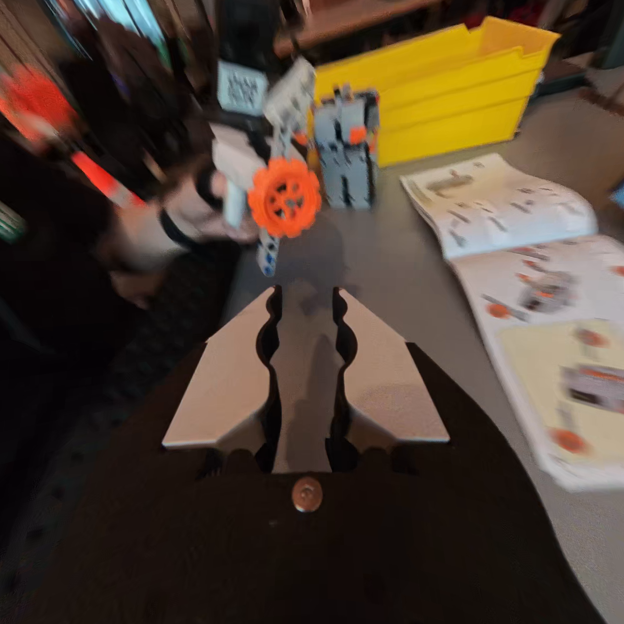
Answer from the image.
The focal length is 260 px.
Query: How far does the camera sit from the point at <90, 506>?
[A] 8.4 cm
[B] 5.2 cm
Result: [B]
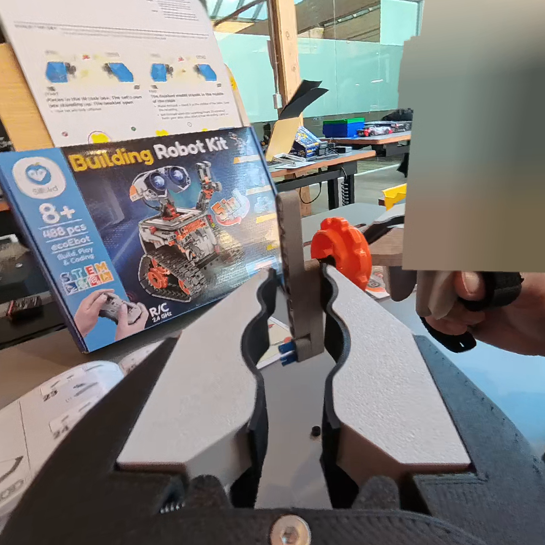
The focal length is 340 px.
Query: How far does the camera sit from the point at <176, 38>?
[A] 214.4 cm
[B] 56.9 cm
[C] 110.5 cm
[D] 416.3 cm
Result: [B]
